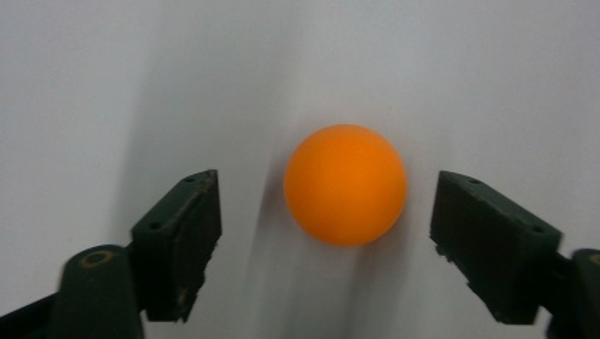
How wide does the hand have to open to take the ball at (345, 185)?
4 cm.
